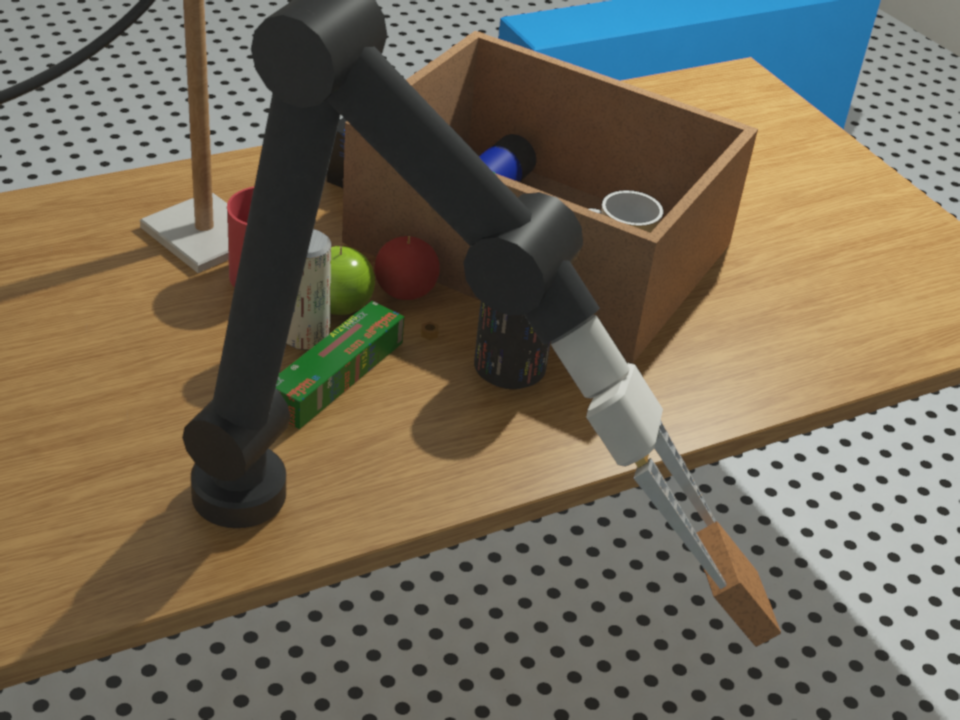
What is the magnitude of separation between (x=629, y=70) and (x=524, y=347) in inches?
58.99

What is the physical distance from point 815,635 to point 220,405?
130.5 centimetres

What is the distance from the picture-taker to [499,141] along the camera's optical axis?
1840 millimetres

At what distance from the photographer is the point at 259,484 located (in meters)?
1.353

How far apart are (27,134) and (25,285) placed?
1706mm

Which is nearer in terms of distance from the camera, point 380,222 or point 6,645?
point 6,645

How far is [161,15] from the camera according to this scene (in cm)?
368.7

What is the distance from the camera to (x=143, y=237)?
1.706 m

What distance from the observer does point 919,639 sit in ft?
7.413

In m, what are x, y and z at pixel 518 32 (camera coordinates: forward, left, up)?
(2.761, -0.076, 0.647)

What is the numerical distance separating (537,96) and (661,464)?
1.903 ft

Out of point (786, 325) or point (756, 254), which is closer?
point (786, 325)

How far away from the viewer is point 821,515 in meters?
2.459

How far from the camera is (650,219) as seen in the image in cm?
173.4

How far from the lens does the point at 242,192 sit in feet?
5.329

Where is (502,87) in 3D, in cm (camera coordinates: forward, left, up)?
(184.3, -3.0, 35.9)

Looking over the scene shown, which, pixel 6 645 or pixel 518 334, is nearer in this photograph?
pixel 6 645
